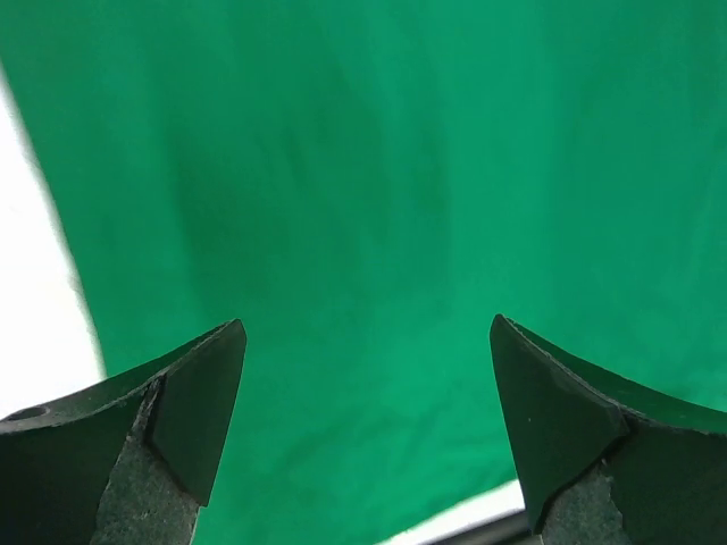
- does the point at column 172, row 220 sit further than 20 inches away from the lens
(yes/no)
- No.
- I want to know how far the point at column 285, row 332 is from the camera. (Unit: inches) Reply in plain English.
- Roughly 10.4 inches.
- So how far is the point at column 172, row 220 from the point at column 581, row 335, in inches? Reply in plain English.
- I get 11.6 inches.
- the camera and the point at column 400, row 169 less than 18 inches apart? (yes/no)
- Yes.
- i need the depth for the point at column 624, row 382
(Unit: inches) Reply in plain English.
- Maybe 3.6 inches.
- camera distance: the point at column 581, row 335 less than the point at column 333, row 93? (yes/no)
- No.
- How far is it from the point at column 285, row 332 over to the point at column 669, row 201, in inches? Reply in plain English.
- It's about 12.2 inches.
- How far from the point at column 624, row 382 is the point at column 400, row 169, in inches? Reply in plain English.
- Somewhere around 7.9 inches.
